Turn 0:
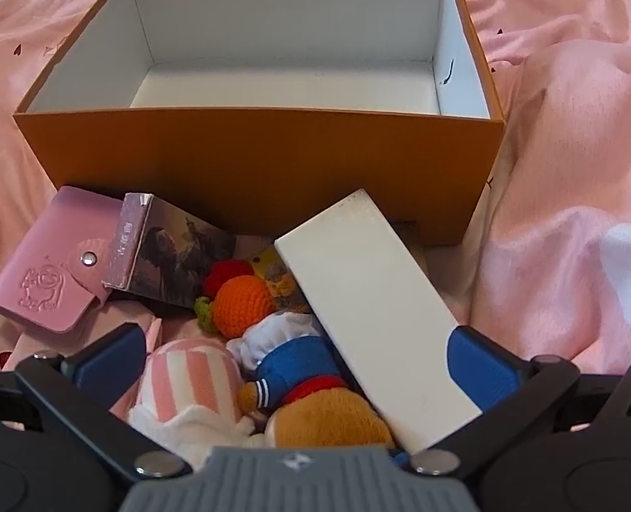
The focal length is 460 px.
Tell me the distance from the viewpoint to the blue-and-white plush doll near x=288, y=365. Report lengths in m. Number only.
0.234
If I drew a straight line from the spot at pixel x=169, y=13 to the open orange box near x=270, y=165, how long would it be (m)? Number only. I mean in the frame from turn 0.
0.251
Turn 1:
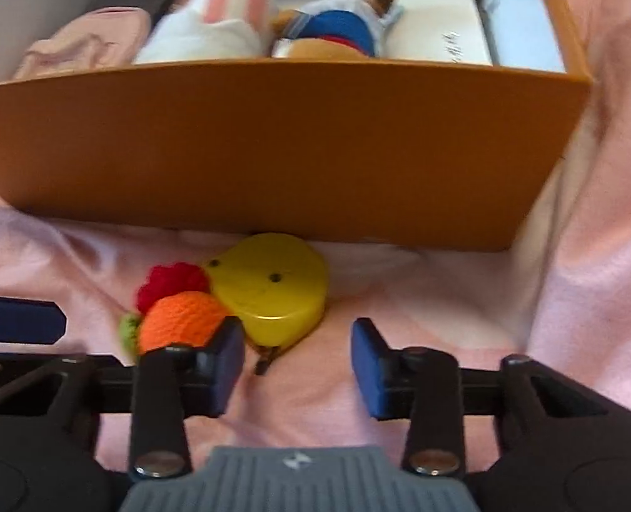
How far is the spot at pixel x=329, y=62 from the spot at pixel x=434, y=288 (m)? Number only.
0.126
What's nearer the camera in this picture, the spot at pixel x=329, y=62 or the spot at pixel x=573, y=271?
spot at pixel x=329, y=62
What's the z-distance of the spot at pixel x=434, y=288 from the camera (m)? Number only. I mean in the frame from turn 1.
0.212
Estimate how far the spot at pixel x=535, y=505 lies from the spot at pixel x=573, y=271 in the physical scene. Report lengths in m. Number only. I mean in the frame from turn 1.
0.116
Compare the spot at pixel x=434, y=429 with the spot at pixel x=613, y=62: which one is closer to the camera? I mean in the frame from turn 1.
spot at pixel x=434, y=429
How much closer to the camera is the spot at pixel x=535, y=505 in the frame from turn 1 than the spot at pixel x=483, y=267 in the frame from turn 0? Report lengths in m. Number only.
0.216
